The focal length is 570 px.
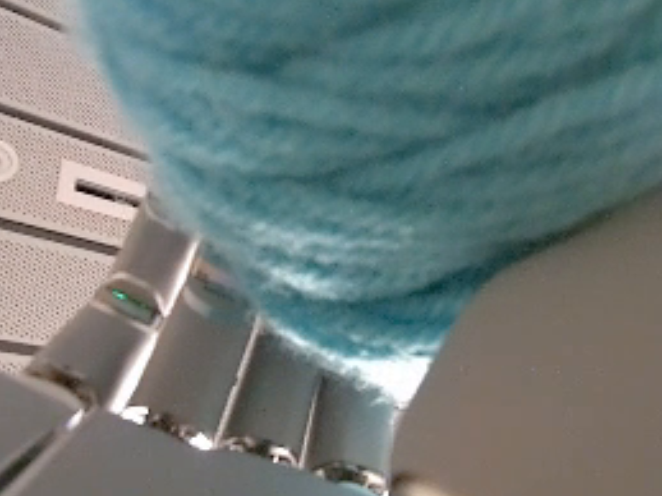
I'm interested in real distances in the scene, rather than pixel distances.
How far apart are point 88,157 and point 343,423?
1.186m

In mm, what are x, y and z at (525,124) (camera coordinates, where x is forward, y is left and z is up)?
(66, -22, 13)

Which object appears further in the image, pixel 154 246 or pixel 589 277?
pixel 154 246

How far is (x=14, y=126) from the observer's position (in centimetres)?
109.2

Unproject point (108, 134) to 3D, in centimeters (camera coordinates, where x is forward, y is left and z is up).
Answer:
(120.3, 46.0, 21.2)

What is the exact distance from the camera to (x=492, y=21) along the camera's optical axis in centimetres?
6.4

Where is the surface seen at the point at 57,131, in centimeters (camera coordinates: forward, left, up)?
(114.0, 53.6, 20.5)

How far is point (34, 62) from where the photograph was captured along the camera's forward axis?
1155 millimetres

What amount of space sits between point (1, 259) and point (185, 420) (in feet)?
3.511

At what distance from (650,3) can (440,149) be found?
25 mm

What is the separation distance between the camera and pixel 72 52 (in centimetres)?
120.8

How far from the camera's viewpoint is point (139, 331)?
100 millimetres

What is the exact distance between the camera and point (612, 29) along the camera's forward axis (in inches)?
2.54

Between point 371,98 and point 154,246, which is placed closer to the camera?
point 371,98

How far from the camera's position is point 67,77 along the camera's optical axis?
1.185 metres

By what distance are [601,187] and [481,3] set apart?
0.024 metres

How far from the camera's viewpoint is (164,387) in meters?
0.094

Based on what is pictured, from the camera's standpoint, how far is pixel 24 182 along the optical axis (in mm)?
1071

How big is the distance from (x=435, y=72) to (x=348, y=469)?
0.206ft

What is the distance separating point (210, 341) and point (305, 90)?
4.9 cm
